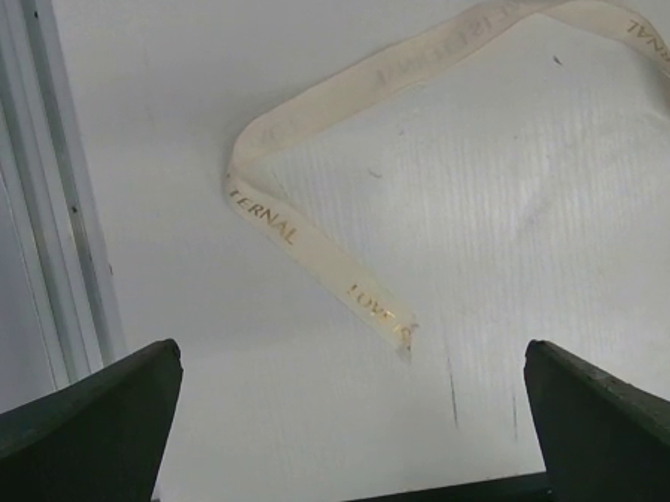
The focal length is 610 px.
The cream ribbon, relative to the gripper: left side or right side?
right

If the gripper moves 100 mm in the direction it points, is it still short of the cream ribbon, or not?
yes

